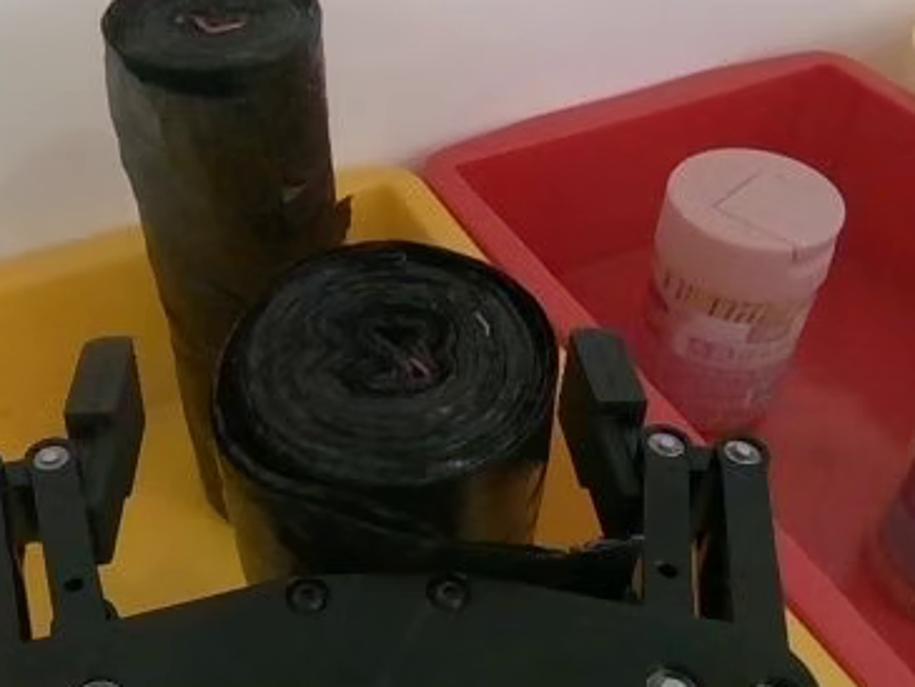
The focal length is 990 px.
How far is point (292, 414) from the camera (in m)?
0.13
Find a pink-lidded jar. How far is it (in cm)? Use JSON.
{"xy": [745, 234], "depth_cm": 28.4}
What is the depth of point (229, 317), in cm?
23.6
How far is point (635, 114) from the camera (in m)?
0.36
